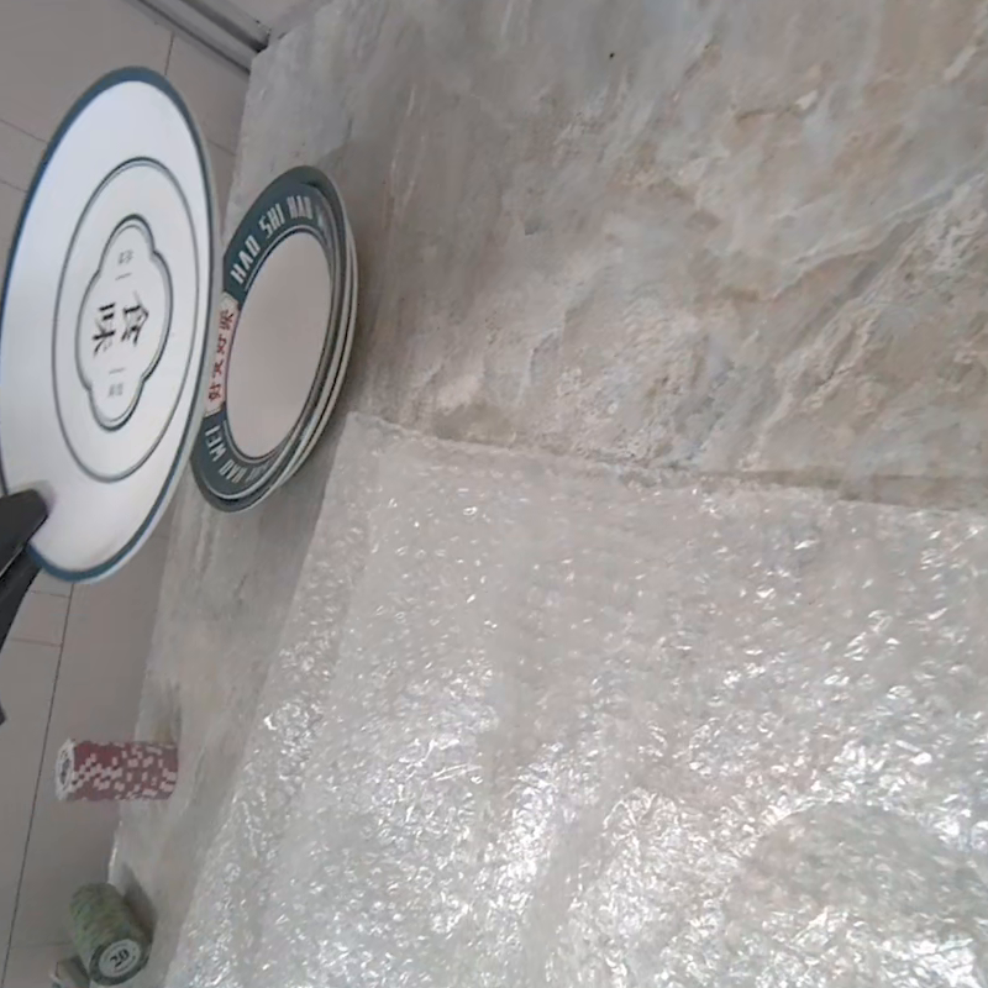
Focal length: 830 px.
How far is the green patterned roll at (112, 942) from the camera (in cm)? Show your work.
Physical size ≈ 7.4 cm
Endpoints: (84, 885), (130, 978)
Size in pixels = sqrt((130 - 84)^2 + (978 - 885)^2) = 104 px
Depth = focal length * physical size / size in pixels = 830 * 7.4 / 104 = 59.1 cm
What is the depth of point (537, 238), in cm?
40.3
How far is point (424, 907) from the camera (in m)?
0.396
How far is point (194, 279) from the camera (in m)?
0.308
